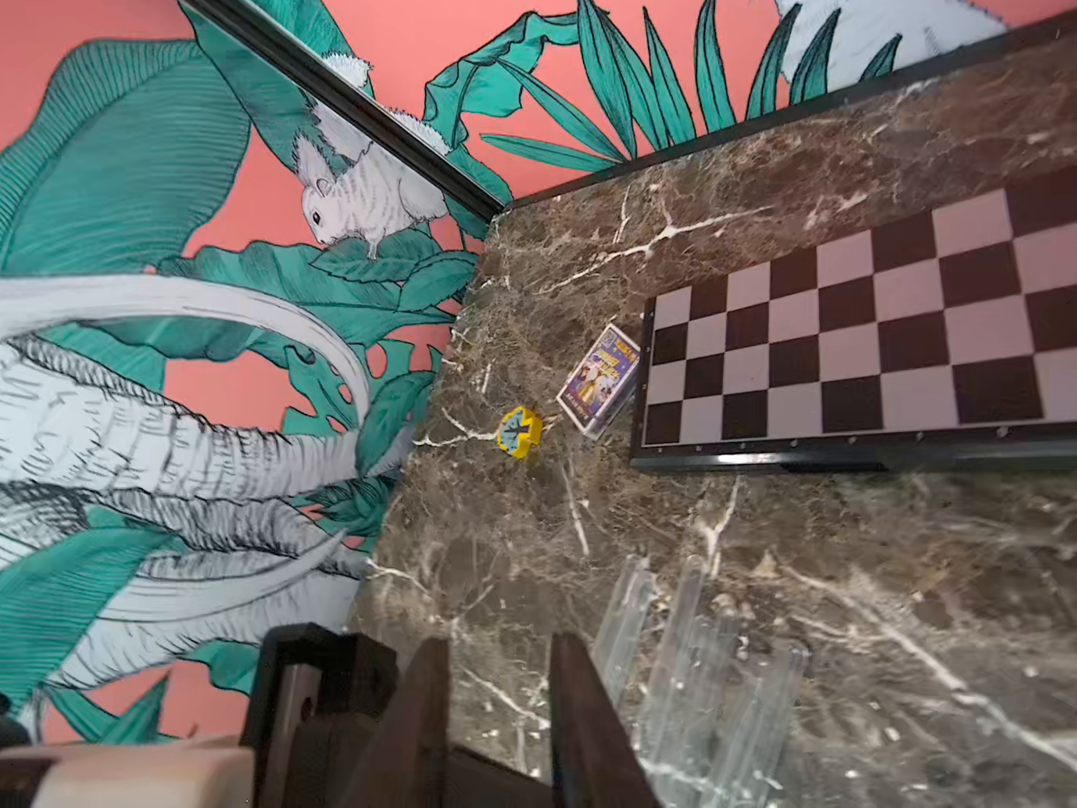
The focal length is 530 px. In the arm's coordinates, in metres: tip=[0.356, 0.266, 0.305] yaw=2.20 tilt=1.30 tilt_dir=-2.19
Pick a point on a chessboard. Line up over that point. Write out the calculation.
Chessboard: at (972, 333)
Spot straight below the gripper: (964, 758)
Error right in the image ≈ 0.090 m
Error up in the image ≈ 0.167 m
Image right, in the arm's axes = (cos(yaw), sin(yaw)) = (cos(2.20), sin(2.20)) = (-0.589, 0.808)
Image up, in the arm's axes = (-sin(yaw), cos(yaw)) = (-0.808, -0.589)
Move = error right × image right + error up × image up = 0.090 × (-0.589, 0.808) + 0.167 × (-0.808, -0.589) = (-0.188, -0.026) m
New position = tip + move = (0.356, 0.266) + (-0.188, -0.026) = (0.168, 0.240) m
Length of the move = √((-0.188)² + (-0.026)²) = 0.190 m
Lined up before the move (within 0.02 m)? 0.190 ≥ 0.02, so no
